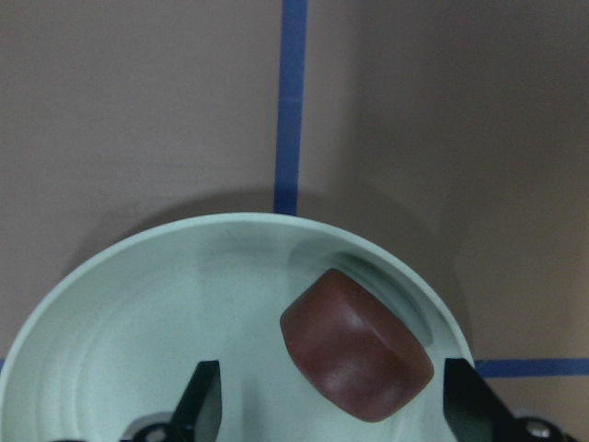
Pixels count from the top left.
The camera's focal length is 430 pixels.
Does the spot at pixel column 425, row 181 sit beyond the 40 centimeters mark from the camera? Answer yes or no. no
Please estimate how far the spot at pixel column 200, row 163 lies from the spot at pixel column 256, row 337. about 8 centimeters
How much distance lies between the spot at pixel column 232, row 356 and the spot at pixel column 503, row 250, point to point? about 13 centimeters
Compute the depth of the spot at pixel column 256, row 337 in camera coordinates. about 19 centimeters
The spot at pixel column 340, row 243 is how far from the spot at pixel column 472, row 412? about 7 centimeters
